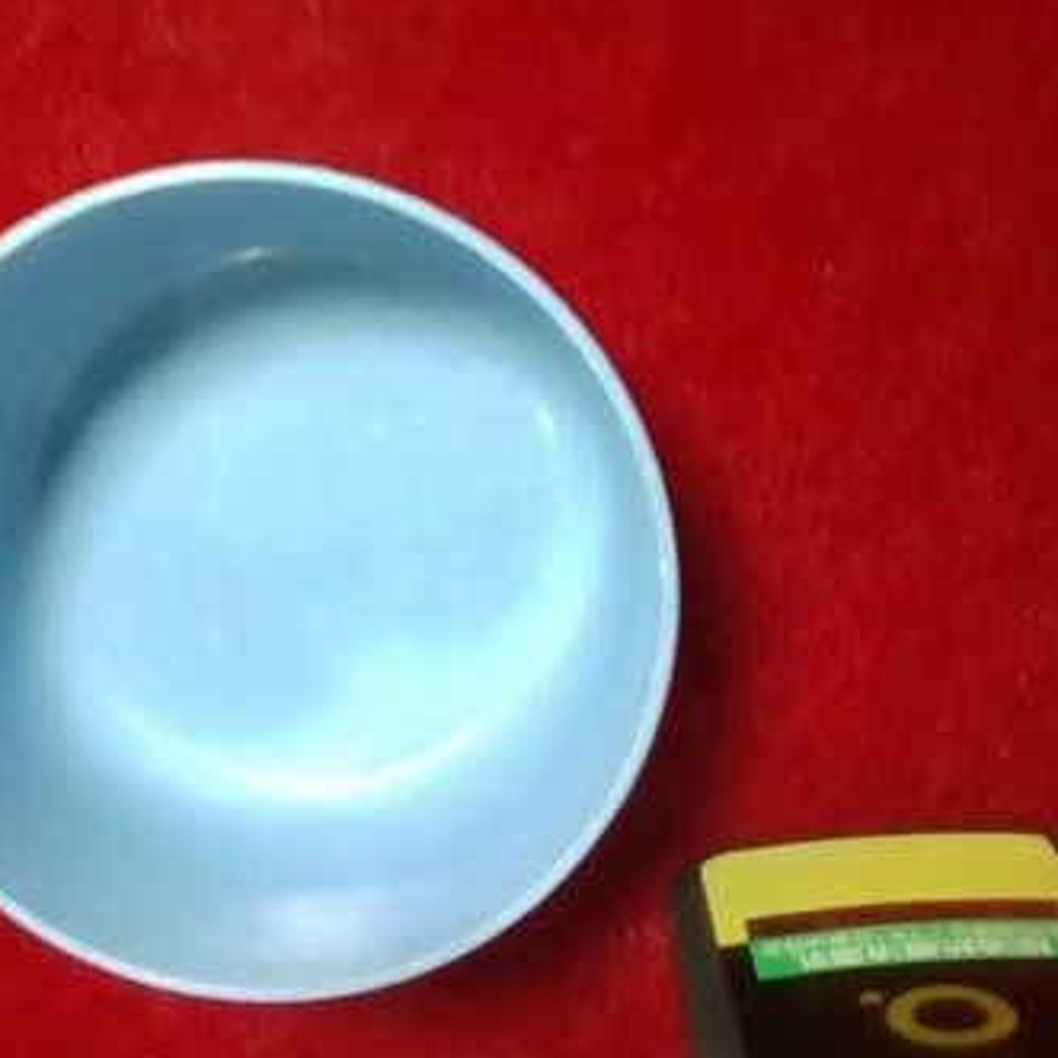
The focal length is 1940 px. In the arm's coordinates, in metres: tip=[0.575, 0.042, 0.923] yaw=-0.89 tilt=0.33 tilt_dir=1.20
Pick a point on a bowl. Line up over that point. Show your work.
Bowl: at (257, 580)
Spot straight below the gripper: (478, 523)
Gap right in the picture ≈ -0.034 m
Gap up in the picture ≈ -0.011 m
Picture right, in the arm's axes = (cos(yaw), sin(yaw)) = (cos(-0.89), sin(-0.89)) = (0.629, -0.777)
Picture up, in the arm's axes = (-sin(yaw), cos(yaw)) = (0.777, 0.629)
Move = gap right · picture right + gap up · picture up = -0.034 · (0.629, -0.777) + (-0.011) · (0.777, 0.629) = (-0.030, 0.019) m
Goal = tip + move = (0.575, 0.042) + (-0.030, 0.019) = (0.545, 0.061) m
Distance to move = √((-0.030)² + 0.019²) = 0.036 m
Lined up already (within 0.02 m)? 0.036 ≥ 0.02, so no
